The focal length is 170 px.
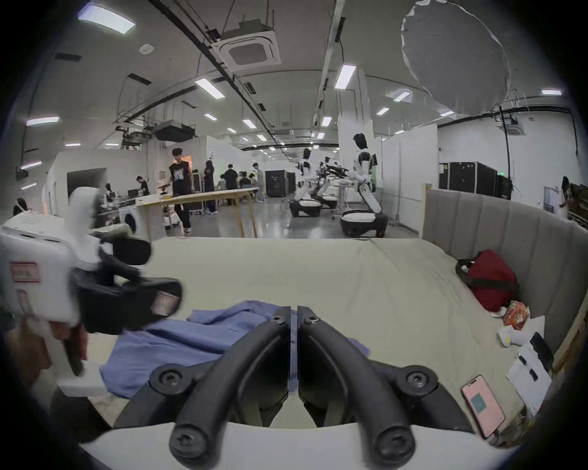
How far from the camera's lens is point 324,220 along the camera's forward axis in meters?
3.530

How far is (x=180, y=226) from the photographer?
3594 mm

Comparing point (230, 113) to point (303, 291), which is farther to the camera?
point (230, 113)

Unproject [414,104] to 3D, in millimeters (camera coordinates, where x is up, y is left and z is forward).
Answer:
(5865, -5378, 5030)

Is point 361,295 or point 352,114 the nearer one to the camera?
point 361,295

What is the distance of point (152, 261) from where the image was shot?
30.50 inches

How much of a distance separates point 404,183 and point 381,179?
0.697 meters

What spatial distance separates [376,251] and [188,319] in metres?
0.877

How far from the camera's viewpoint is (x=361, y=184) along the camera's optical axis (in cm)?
229.9

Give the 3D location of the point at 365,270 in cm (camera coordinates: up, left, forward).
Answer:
(-14.5, -29.1, 66.0)

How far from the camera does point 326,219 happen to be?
3650 mm

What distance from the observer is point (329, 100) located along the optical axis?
5671 mm

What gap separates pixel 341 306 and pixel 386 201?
3558 mm

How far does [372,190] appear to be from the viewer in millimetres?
2360

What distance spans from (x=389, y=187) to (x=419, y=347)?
3.574 meters

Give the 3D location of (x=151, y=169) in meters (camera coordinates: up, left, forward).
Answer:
(2.770, 6.022, 5.381)

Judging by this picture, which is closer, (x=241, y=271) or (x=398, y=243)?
(x=241, y=271)

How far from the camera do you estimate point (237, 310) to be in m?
0.446

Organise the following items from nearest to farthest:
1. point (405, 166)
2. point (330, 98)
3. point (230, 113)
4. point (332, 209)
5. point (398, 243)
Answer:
1. point (398, 243)
2. point (405, 166)
3. point (332, 209)
4. point (330, 98)
5. point (230, 113)

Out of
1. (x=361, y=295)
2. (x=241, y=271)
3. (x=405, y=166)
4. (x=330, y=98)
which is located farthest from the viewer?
(x=330, y=98)

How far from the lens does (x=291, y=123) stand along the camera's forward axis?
774.1 cm

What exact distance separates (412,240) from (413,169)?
85.15 inches

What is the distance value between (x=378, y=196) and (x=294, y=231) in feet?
7.616
